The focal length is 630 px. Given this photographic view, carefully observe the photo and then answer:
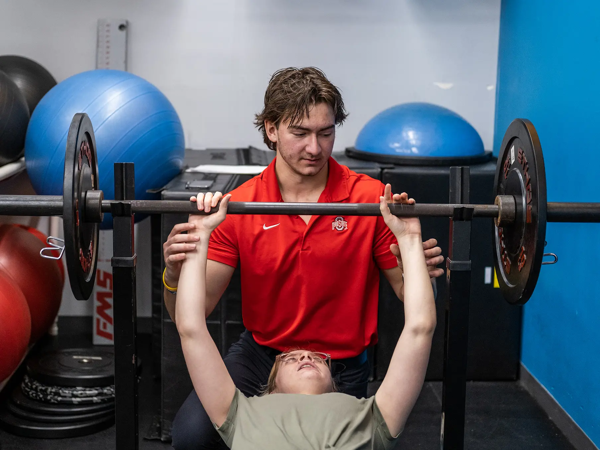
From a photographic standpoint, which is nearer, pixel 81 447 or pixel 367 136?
pixel 81 447

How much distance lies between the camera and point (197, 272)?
1547mm

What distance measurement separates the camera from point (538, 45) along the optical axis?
9.41 ft

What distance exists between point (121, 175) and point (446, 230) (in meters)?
1.73

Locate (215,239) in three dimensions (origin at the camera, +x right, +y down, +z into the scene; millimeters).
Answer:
(-267, 47, 1989)

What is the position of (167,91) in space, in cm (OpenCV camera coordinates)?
(-76, -77, 358)

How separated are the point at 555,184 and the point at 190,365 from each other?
190 cm

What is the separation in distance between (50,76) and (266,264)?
202 cm

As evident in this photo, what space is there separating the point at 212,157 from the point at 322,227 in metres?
1.44

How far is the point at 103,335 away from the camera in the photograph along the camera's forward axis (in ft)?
11.2

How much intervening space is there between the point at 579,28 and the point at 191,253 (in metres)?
1.87

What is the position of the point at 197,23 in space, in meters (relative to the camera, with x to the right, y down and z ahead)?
(-0.58, -1.14, 3.52)

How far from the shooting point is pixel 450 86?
3.55m

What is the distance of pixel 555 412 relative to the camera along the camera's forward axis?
271cm

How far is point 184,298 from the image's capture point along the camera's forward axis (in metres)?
1.51

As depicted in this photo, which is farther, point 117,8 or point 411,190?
point 117,8

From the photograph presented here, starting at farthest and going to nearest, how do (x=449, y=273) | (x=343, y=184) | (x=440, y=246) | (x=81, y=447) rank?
1. (x=440, y=246)
2. (x=81, y=447)
3. (x=343, y=184)
4. (x=449, y=273)

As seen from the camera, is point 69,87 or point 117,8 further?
point 117,8

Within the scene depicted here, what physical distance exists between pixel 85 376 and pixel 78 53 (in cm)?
183

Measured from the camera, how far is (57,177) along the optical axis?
259 centimetres

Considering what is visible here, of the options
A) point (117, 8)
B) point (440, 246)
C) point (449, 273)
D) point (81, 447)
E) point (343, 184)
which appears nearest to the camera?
point (449, 273)

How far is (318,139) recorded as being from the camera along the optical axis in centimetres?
187

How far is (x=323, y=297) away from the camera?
78.5 inches
